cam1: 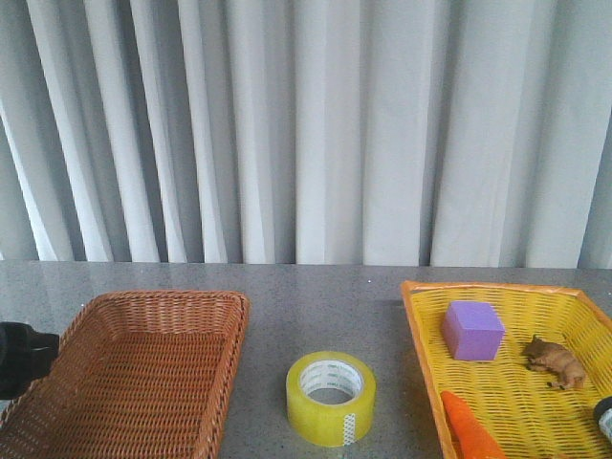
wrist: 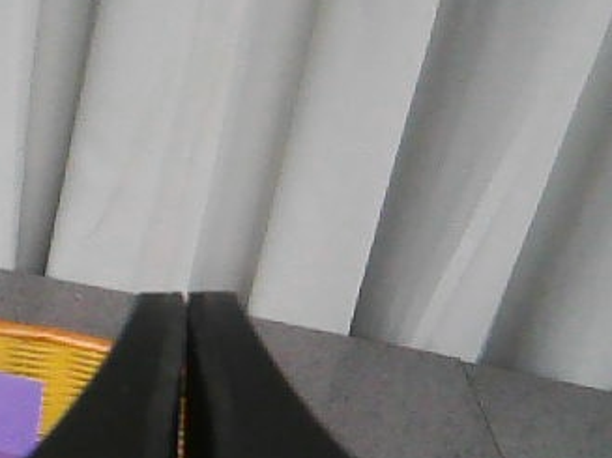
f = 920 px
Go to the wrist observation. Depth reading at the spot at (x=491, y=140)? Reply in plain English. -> Along the camera's viewing axis, the spot at (x=491, y=140) is 770 millimeters out.
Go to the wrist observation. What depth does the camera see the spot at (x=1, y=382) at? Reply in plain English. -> Measured from the camera, the spot at (x=1, y=382) is 568 millimeters away.
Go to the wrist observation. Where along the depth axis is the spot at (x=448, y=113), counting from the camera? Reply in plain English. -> From the look of it, the spot at (x=448, y=113) is 784 millimeters from the camera.
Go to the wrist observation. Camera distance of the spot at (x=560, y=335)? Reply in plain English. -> The camera is separated from the spot at (x=560, y=335) by 894 millimeters.
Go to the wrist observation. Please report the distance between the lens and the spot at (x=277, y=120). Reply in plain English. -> The photo places the spot at (x=277, y=120) at a depth of 783 millimeters.
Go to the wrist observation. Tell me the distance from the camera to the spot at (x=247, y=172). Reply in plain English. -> From the lens, the spot at (x=247, y=172) is about 807 millimeters away.
